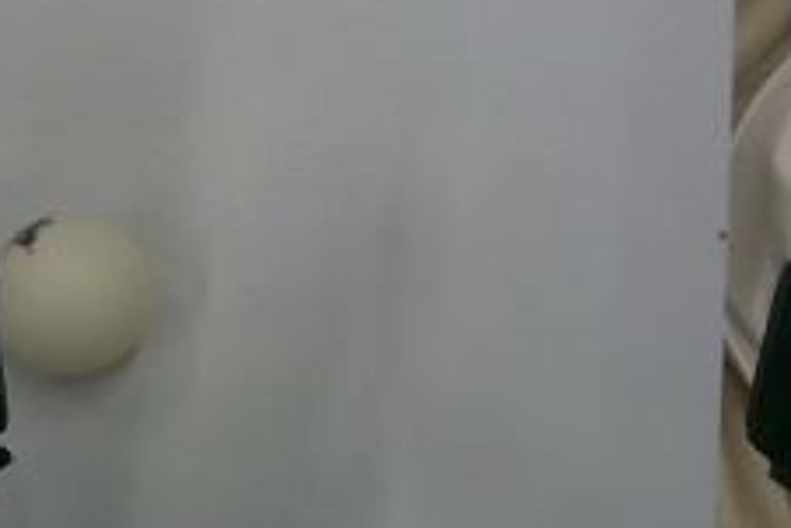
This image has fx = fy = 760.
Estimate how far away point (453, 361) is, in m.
0.21
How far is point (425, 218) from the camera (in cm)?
21.5
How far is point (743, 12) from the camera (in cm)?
26.9
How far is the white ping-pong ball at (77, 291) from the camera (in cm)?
18.3
